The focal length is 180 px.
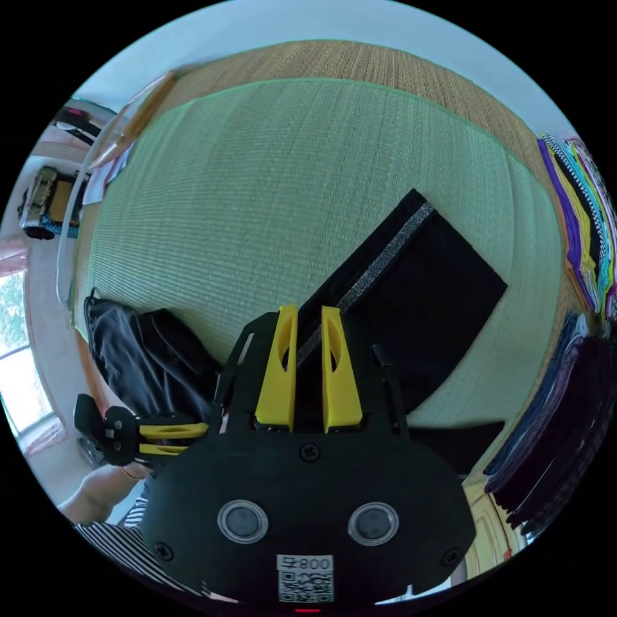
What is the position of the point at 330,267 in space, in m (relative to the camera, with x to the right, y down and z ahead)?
(0.016, -0.042, 0.158)

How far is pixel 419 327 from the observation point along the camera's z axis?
0.153 m

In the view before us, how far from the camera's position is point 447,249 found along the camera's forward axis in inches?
5.43

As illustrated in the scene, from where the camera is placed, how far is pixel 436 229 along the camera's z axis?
13.7 cm

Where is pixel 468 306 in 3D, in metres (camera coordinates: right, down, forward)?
(0.157, -0.008, 0.142)

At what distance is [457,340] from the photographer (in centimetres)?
14.8

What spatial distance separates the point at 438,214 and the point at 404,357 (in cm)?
14.3

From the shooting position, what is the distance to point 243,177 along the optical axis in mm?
153

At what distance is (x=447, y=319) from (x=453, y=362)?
0.048 m

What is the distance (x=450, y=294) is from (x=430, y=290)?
2.3 cm

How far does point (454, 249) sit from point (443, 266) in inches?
0.92

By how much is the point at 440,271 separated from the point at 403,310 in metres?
0.053

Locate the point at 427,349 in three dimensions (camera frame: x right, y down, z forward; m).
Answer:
(0.113, 0.035, 0.155)

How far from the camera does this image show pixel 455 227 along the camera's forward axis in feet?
0.436

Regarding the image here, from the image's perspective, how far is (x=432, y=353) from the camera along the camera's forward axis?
0.507 ft

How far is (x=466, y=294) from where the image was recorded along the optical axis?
14.1cm

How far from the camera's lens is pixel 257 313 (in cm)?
17.6
